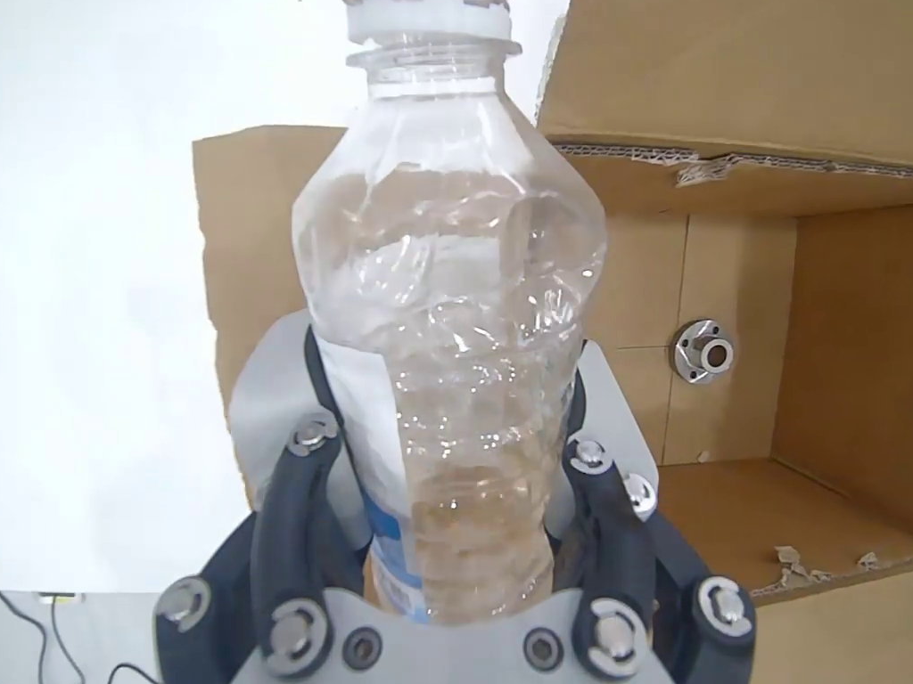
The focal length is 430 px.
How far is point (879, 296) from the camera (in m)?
0.269
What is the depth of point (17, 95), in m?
0.264
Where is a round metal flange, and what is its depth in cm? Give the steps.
Pixel: (701, 353)
Endpoints: (673, 367), (728, 336)
Span in the image = √((728 - 673)² + (367 - 336)²) = 63 px
Real span ≈ 4.9 cm
Distance from the camera = focal length · real span / span in the image = 430 · 4.9 / 63 = 33.4 cm
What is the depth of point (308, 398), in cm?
9.7
